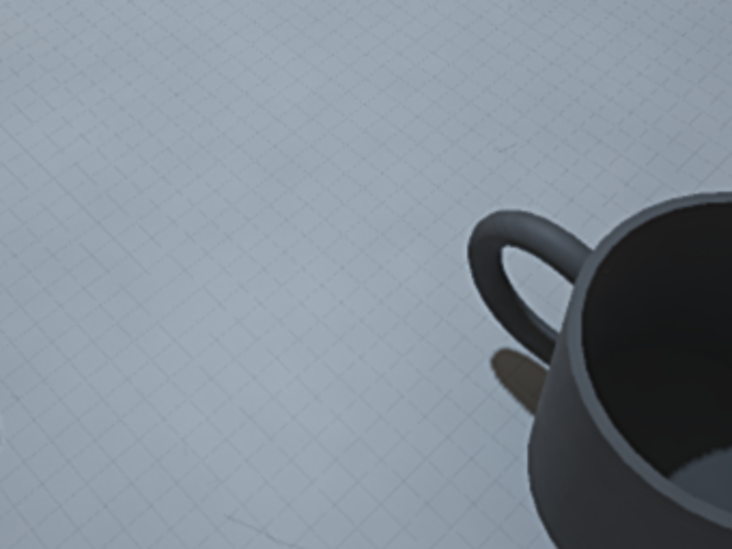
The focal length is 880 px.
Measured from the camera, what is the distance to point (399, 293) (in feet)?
0.97

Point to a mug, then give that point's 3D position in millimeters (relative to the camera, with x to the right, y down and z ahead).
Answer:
(724, 397), at (109, 37, 266)

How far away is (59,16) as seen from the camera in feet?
1.22

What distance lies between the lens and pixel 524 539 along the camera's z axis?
0.825 ft

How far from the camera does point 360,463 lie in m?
0.27

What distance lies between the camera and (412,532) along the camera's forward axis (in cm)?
25.4

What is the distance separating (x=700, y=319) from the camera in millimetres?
257

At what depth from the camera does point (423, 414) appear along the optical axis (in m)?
0.27

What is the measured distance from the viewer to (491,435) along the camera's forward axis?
26.8cm
